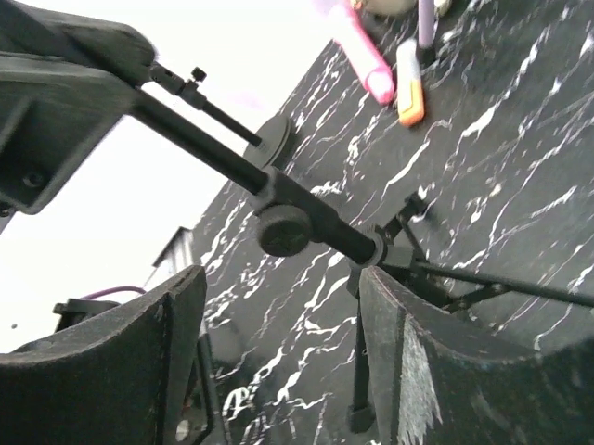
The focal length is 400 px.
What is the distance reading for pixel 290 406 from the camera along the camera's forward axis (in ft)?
1.053

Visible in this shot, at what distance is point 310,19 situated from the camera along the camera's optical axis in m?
0.623

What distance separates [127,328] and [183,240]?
0.640m

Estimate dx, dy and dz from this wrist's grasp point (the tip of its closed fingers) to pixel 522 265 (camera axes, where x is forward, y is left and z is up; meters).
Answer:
(0.084, -0.138, -0.006)

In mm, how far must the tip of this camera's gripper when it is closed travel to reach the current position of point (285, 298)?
252

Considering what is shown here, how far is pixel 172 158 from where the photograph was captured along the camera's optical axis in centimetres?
65.2

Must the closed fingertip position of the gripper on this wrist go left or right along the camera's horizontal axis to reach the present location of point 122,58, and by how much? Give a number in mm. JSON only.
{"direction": "left", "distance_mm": 49}

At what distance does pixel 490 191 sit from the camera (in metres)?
0.274

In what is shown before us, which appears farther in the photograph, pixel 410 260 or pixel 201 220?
pixel 201 220

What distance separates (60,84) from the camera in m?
0.120

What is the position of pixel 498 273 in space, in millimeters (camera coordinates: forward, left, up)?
(242, -123, -31)

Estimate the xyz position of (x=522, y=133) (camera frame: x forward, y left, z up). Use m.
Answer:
(0.276, -0.156, 0.061)

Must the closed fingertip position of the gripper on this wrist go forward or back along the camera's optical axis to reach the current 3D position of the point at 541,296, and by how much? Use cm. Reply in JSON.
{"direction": "forward", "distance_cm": 6.6}

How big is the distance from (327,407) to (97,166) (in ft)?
1.702

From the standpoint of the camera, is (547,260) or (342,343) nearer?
(547,260)

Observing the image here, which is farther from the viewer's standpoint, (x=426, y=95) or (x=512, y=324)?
(x=426, y=95)

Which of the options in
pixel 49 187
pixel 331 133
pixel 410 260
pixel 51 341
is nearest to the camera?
pixel 51 341

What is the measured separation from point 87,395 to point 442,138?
326 mm

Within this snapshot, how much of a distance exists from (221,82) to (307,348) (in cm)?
45.0

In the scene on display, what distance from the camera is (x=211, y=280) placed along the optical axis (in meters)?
0.545

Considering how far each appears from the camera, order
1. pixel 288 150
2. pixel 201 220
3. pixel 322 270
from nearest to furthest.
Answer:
pixel 322 270 < pixel 288 150 < pixel 201 220

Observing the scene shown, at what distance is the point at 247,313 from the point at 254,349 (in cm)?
5.0

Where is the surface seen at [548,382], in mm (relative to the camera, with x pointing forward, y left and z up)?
(42, -27, -17)

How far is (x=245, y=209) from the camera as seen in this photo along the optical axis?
56.3cm

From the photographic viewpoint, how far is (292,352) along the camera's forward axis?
350 millimetres

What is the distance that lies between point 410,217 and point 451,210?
3.4 cm

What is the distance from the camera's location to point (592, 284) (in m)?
0.201
